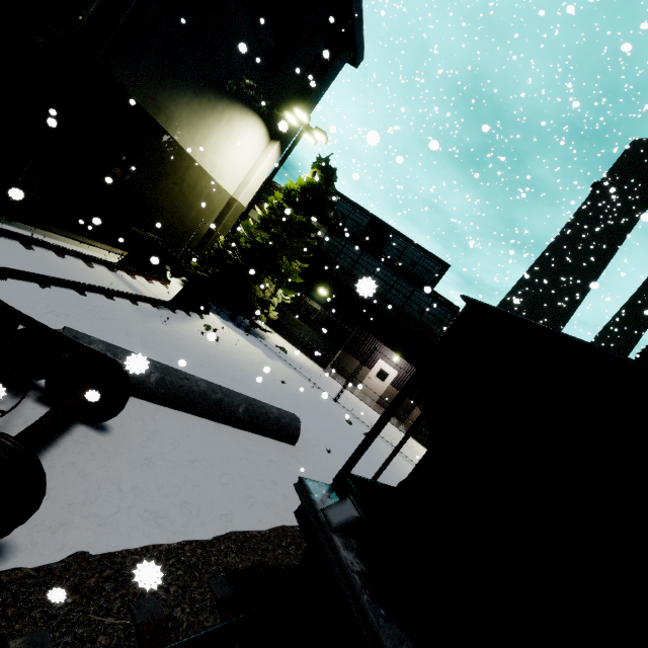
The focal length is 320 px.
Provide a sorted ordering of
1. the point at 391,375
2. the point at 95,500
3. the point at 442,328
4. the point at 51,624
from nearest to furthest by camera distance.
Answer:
the point at 51,624 → the point at 95,500 → the point at 442,328 → the point at 391,375

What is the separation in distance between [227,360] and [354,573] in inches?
331

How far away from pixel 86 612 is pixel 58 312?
5.82 meters

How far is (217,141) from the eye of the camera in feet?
47.5

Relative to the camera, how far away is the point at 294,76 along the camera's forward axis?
15977 mm

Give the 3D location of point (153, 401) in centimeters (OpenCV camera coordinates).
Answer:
(-318, 144, 604)

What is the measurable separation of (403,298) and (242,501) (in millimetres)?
16189

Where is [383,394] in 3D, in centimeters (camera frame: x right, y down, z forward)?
(390, 463, 2133)

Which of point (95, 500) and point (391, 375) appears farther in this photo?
point (391, 375)

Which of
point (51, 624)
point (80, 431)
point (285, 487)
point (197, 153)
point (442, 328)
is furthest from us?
point (442, 328)

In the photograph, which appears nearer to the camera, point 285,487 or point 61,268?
point 285,487

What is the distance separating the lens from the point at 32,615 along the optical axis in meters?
2.55

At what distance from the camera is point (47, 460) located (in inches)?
149

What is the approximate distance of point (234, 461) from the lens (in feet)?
20.0

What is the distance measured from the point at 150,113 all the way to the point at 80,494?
488 inches

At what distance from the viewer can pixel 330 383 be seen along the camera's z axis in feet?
58.5

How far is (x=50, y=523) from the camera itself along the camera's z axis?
3242mm

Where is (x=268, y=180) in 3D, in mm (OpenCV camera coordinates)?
(-2752, -7144, 16156)

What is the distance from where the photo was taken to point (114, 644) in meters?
2.67

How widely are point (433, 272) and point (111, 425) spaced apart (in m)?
21.1

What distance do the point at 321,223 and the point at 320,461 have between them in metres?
15.6

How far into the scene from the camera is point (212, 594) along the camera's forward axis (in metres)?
3.53

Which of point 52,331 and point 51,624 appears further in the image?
point 52,331
